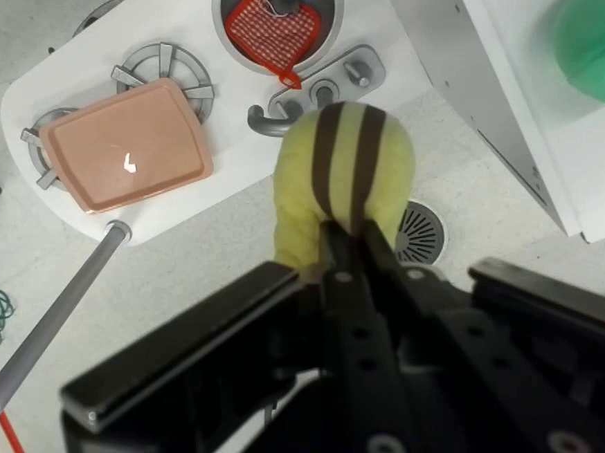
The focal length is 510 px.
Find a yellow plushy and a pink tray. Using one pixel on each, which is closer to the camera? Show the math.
Yellow plushy: at (296, 162), depth ~ 17.0 cm
Pink tray: at (128, 149), depth ~ 71.1 cm
Depths: 17.0 < 71.1
Answer: yellow plushy
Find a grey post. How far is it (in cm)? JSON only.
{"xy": [58, 315], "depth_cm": 61.4}
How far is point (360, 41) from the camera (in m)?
0.653
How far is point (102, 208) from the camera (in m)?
0.746
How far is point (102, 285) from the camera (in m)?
1.455
